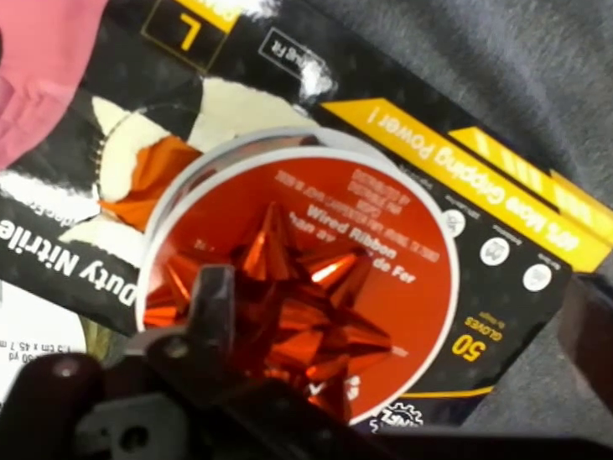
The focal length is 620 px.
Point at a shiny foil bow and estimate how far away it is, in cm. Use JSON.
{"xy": [309, 343], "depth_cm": 17.7}
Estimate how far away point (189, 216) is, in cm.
17.3
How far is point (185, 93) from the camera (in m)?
0.191
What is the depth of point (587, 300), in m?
0.149
